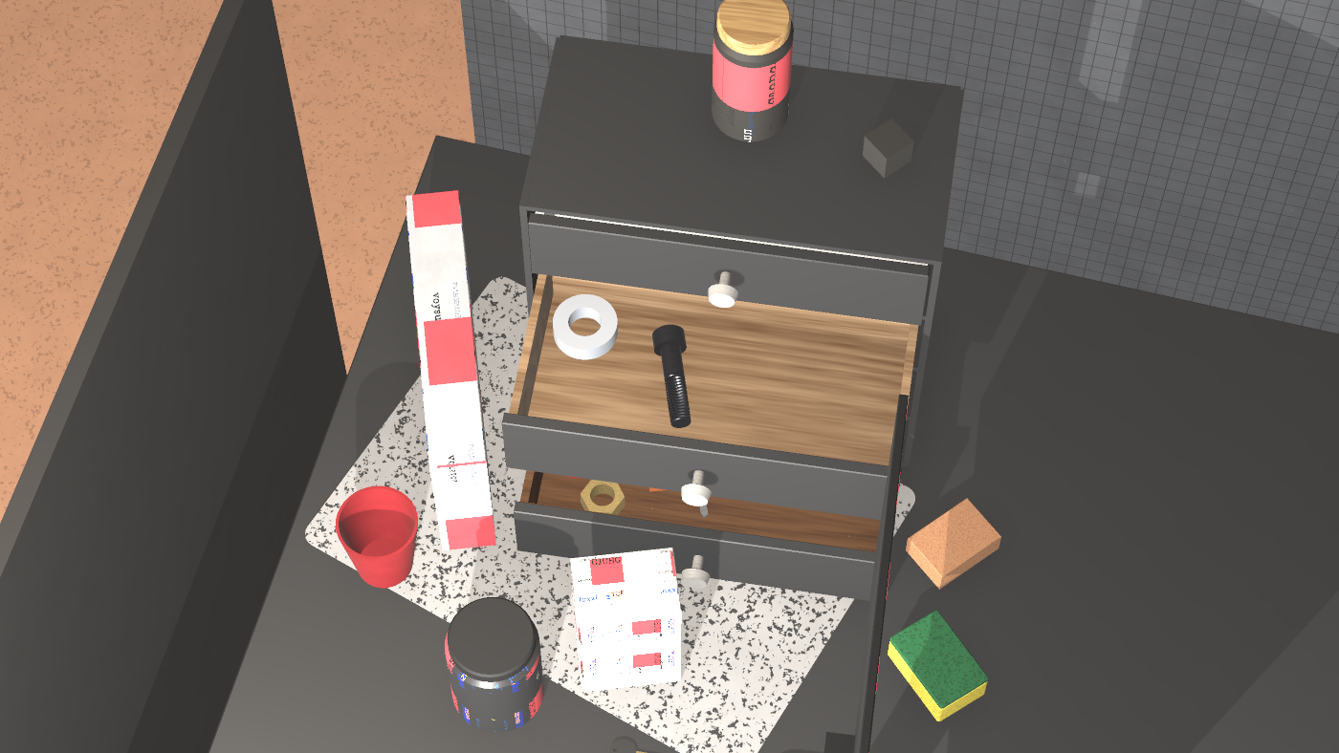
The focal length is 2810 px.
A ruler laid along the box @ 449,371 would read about 1.2 ft.
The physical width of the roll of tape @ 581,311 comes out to 0.2 ft.
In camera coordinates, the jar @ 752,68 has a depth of 8.1 ft.
